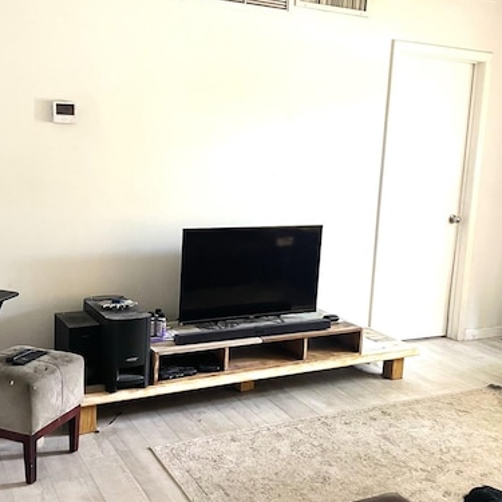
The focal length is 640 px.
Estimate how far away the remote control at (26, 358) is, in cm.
281.8
